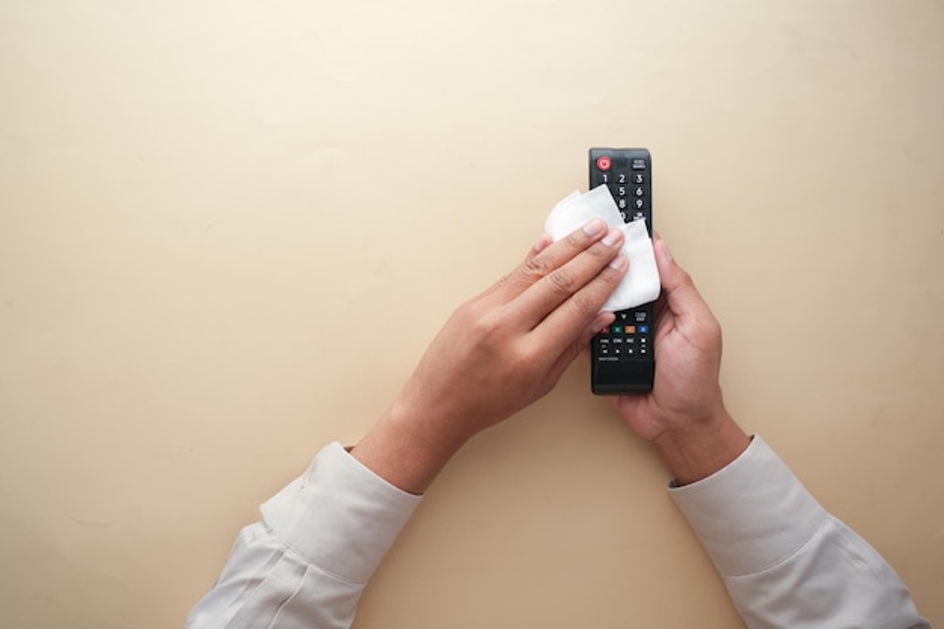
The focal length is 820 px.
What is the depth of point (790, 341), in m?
0.619
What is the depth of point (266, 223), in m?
0.609
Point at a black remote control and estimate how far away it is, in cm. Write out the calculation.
Position in the image: (629, 326)
Endpoints: (623, 392), (626, 148)
Apparent size = sqrt((626 - 623)^2 + (392 - 148)^2) = 244 px
Physical size ≈ 17.0 cm
Depth = focal length * physical size / apparent size = 820 * 17.0 / 244 = 57.1 cm
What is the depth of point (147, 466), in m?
0.609
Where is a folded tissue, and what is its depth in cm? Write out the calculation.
Position in the image: (632, 243)
Endpoints: (570, 193), (655, 299)
Apparent size = sqrt((655 - 570)^2 + (299 - 193)^2) = 136 px
Physical size ≈ 9.2 cm
Depth = focal length * physical size / apparent size = 820 * 9.2 / 136 = 55.5 cm
